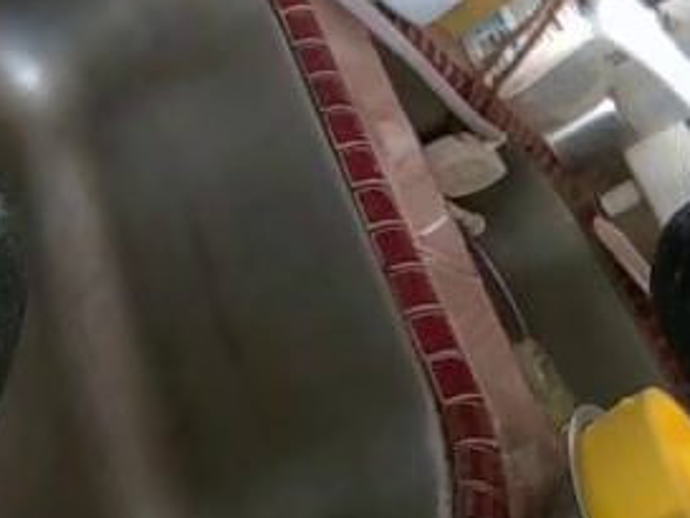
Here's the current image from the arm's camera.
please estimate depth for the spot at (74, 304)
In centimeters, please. ~46.3 centimeters
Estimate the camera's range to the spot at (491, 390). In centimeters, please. ~41.8 centimeters
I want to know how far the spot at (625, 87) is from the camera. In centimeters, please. ~85.9 centimeters
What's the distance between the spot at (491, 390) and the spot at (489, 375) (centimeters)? ~0.9 centimeters
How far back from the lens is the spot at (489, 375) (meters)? ~0.426 meters
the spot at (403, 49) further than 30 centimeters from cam yes
